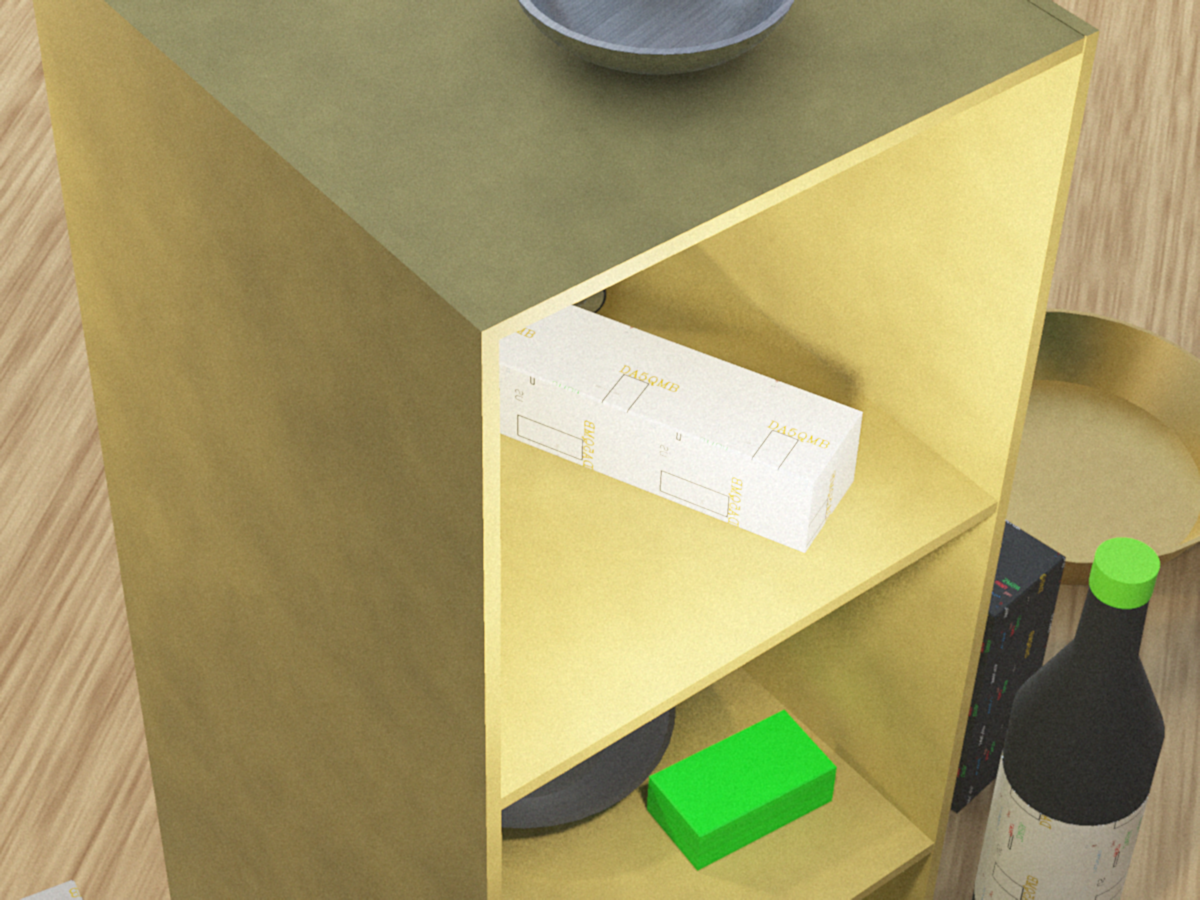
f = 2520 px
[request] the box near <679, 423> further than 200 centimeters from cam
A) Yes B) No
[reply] B) No
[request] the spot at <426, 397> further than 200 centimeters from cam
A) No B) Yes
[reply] A) No
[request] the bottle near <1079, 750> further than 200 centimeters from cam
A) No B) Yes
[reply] A) No
